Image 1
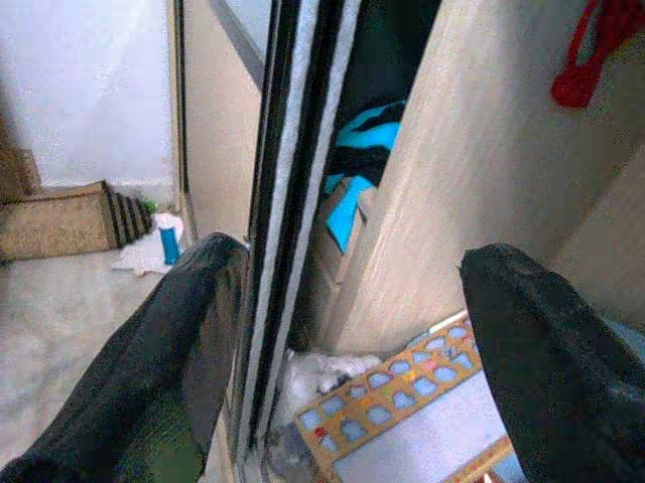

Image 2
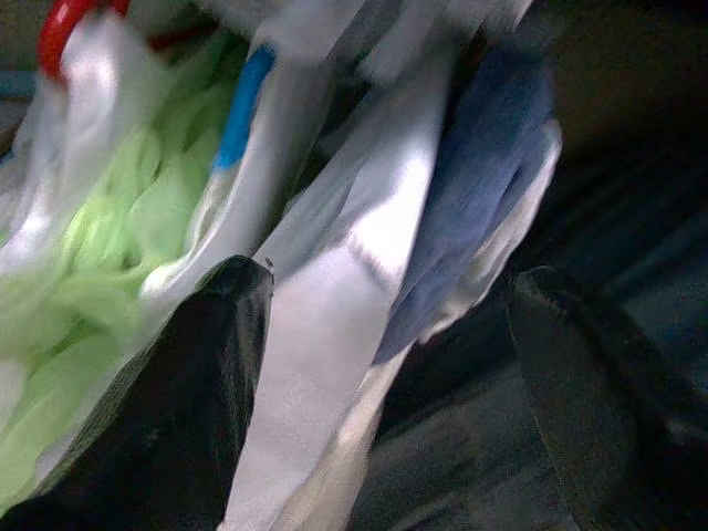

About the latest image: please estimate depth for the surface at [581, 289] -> 8.3 cm
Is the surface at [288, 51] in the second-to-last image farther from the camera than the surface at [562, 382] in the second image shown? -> Yes
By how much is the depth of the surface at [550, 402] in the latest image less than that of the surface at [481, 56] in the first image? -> 25.5 cm
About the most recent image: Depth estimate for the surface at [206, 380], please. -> 6.3 cm
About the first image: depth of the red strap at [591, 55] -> 37.0 cm
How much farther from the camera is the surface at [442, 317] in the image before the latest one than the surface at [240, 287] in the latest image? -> 52.4 cm
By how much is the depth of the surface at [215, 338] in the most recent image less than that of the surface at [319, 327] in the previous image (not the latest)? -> 49.9 cm
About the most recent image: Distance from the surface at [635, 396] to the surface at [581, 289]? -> 2.6 cm
